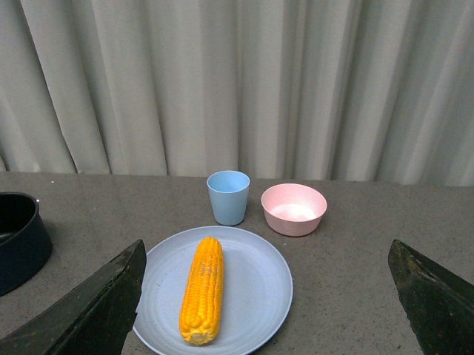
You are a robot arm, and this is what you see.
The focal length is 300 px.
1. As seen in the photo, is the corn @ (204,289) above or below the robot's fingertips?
below
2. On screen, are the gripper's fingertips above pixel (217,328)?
yes
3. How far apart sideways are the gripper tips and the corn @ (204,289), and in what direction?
left by 5.0 cm
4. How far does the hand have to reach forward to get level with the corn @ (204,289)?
17.3 cm
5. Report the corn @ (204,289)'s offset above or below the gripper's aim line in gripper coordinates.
down by 23.0 cm
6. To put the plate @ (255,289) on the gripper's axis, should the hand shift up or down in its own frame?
down
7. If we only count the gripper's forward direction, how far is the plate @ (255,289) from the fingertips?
21.2 cm
